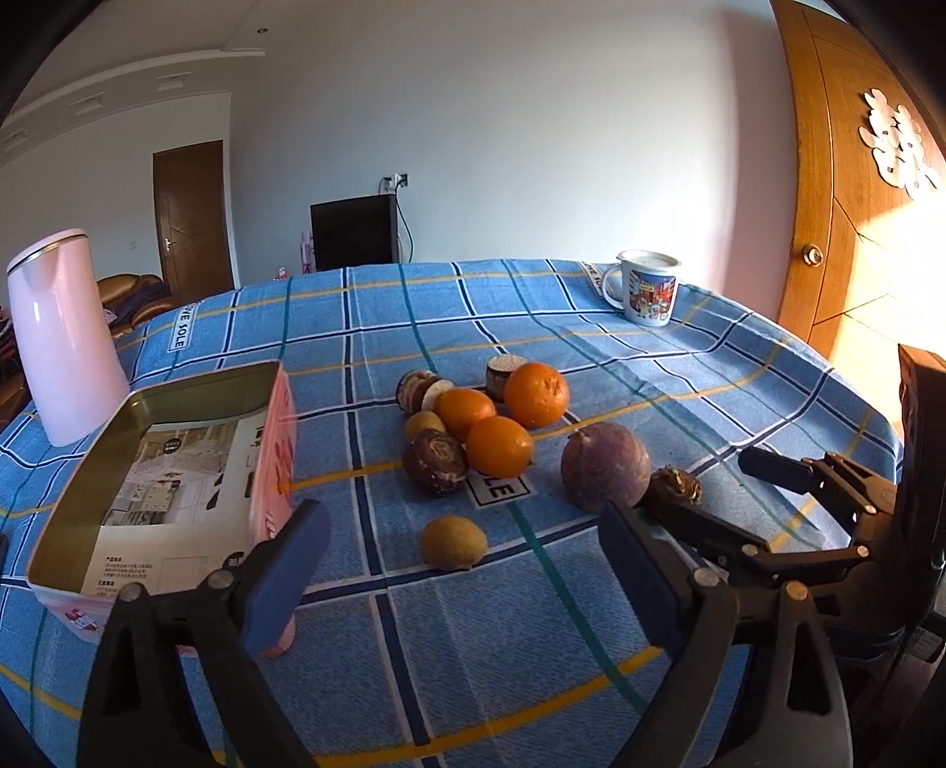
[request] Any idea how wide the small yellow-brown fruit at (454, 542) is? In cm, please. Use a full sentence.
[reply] The small yellow-brown fruit at (454, 542) is approximately 3.1 cm in width.
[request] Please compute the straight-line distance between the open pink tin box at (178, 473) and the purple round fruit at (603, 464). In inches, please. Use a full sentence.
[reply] The distance from the open pink tin box at (178, 473) to the purple round fruit at (603, 464) is 10.7 in.
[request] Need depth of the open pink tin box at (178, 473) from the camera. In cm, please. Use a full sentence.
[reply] Measured from the camera, the open pink tin box at (178, 473) is 19.5 cm away.
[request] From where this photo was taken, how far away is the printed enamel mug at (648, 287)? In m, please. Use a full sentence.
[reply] The depth of the printed enamel mug at (648, 287) is 0.436 m.
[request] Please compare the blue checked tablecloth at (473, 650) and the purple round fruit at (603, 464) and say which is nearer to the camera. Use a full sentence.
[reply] Looking at the blue checked tablecloth at (473, 650) and the purple round fruit at (603, 464), the camera sits closer to the blue checked tablecloth.
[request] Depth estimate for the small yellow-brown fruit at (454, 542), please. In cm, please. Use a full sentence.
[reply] The estimated depth of the small yellow-brown fruit at (454, 542) from the camera is 15.0 cm.
